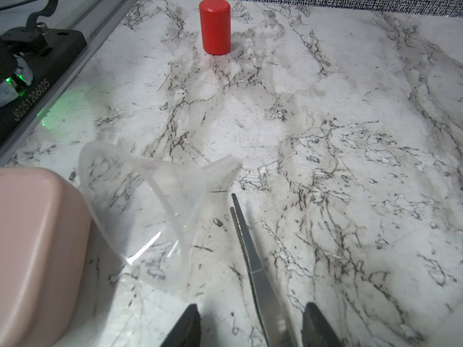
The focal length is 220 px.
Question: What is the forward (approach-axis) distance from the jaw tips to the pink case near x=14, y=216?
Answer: 0.4 inches

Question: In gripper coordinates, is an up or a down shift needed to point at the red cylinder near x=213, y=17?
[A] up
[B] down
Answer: A

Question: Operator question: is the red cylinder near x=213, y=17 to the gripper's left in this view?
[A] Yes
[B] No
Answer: A

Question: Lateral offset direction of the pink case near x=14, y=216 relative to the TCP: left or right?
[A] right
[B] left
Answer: B

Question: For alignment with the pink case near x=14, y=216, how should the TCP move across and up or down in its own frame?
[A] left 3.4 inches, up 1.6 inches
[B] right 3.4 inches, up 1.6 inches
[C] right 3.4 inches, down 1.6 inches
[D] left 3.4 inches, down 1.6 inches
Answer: A

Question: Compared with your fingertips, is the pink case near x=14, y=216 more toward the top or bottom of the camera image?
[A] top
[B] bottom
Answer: A

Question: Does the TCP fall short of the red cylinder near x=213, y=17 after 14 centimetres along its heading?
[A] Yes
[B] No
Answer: A

